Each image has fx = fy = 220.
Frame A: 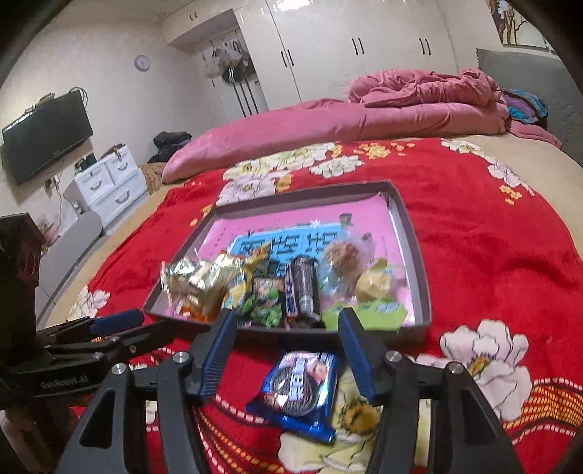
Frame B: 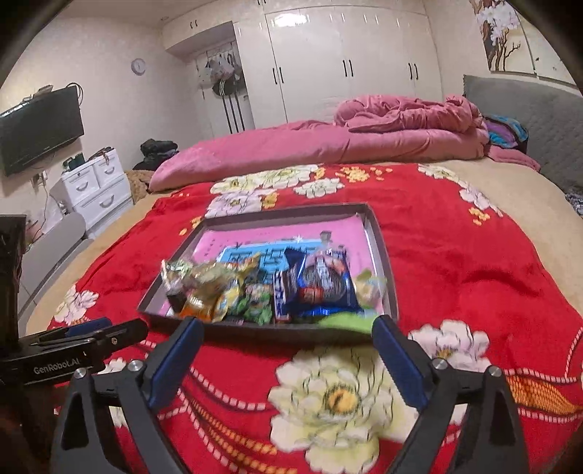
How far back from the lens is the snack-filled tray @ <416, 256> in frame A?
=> ~187 millimetres
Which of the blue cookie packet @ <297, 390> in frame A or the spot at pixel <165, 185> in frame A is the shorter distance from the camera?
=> The blue cookie packet @ <297, 390> in frame A
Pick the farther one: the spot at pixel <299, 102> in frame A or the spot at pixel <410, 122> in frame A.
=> The spot at pixel <299, 102> in frame A
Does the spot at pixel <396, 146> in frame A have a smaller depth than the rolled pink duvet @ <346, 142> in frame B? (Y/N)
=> Y
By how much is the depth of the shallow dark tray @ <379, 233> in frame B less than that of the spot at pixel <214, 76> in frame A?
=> 2155 millimetres
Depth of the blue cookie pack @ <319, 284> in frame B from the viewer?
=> ~198 millimetres
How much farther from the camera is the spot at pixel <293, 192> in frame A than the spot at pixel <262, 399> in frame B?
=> 176 millimetres
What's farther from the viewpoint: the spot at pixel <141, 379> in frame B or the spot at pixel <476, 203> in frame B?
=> The spot at pixel <476, 203> in frame B
